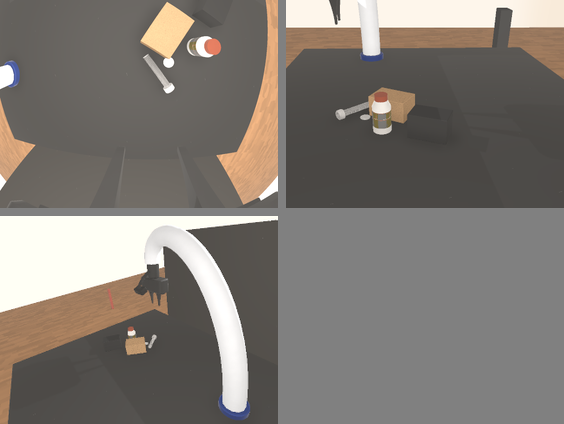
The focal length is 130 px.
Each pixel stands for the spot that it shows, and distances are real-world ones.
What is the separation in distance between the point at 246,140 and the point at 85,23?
2.036 meters

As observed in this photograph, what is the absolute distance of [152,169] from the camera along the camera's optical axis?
0.526 metres

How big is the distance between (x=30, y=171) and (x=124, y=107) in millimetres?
558

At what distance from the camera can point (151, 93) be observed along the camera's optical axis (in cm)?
32.5

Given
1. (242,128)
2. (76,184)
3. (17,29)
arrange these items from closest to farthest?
1. (17,29)
2. (242,128)
3. (76,184)

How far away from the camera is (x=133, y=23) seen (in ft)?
0.855

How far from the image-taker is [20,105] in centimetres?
34.2

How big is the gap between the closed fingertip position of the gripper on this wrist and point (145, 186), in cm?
43.8

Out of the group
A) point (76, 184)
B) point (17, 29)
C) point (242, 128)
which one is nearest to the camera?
point (17, 29)

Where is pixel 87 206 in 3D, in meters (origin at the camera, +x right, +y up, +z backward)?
(-0.179, -0.355, -0.333)

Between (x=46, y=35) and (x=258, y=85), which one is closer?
(x=46, y=35)

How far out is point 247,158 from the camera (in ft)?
4.857

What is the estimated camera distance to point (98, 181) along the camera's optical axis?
1.456 ft

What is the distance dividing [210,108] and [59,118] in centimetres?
44.9

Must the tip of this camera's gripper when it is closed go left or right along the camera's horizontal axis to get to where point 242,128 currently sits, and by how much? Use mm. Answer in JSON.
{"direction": "right", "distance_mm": 361}

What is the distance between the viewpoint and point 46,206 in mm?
290

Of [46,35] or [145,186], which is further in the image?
[145,186]

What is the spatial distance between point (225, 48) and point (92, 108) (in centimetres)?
39.4

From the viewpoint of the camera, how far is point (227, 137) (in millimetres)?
383

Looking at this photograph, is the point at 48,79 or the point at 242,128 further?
the point at 242,128

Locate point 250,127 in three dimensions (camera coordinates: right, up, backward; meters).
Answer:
(1.412, -0.296, -1.240)

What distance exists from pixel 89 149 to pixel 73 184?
0.196 meters

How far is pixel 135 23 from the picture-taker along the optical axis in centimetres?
26.1

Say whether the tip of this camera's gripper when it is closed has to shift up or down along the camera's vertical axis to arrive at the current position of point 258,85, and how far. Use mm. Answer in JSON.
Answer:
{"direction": "up", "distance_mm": 98}

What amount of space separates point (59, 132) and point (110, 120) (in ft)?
0.643

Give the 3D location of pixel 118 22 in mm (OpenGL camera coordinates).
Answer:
(-46, 186, -258)

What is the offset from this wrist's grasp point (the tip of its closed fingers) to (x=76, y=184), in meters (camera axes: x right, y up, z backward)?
(-0.255, -0.282, -0.309)
